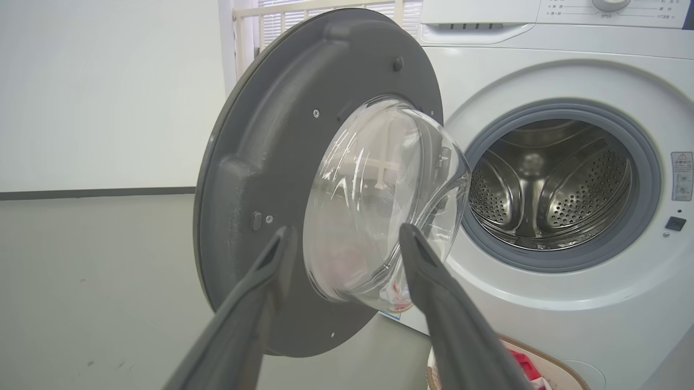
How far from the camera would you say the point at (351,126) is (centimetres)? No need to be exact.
The point at (351,126) lies at roughly 26 cm from the camera.
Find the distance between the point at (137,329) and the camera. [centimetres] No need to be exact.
The z-distance from the camera to the point at (137,329) is 63 cm.
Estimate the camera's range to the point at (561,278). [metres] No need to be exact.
The range from the camera to the point at (561,278) is 0.51 m.
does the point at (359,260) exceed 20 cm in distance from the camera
yes
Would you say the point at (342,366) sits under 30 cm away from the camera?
no
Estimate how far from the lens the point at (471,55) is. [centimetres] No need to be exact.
In camera coordinates, the point at (471,55) has a depth of 46 cm.
